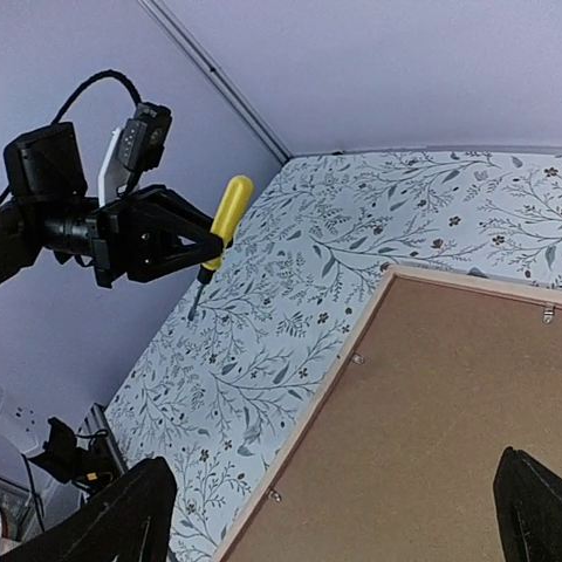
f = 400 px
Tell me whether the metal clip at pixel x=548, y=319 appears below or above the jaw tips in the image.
above
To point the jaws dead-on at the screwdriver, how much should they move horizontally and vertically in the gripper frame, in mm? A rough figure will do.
left: 66 mm and up: 23 mm
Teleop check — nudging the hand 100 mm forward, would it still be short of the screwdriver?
yes
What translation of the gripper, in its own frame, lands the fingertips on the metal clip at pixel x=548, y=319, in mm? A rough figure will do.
right: 206 mm, down: 88 mm and forward: 221 mm
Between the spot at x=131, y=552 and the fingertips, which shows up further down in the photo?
the spot at x=131, y=552
